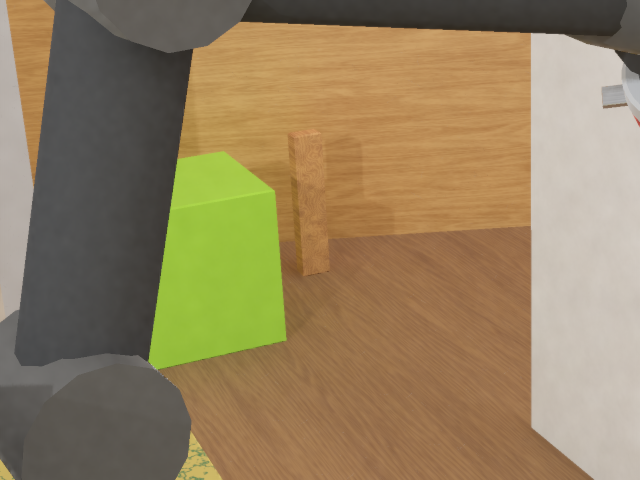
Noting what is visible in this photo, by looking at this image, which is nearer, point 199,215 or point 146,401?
point 146,401

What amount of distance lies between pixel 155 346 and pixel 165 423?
2218 mm

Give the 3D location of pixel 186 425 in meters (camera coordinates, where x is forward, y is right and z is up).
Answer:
(0.731, -0.078, -0.109)

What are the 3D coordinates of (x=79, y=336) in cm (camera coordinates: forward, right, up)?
(70.2, -13.6, -5.4)

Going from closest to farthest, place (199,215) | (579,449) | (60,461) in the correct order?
1. (60,461)
2. (579,449)
3. (199,215)

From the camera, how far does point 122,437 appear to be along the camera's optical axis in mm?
711

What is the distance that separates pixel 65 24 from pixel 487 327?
2.46 metres

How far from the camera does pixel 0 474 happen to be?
3.188 feet

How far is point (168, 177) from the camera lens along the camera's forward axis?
0.71m

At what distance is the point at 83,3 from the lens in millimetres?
652

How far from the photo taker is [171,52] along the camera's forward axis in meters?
0.66

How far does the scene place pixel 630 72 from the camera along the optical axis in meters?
0.86

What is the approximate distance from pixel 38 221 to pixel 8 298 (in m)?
2.13

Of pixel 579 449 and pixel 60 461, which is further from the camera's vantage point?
pixel 579 449

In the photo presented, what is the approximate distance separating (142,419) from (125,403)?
0.052ft

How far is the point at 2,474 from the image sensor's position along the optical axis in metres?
0.97

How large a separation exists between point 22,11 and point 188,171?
0.77m

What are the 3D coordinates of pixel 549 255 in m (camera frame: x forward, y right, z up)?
(2.375, 0.438, -0.030)

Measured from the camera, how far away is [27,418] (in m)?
0.69

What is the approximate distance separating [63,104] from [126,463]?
0.683 ft

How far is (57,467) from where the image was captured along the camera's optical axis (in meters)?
0.69

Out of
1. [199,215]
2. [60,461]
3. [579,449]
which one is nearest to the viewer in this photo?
[60,461]
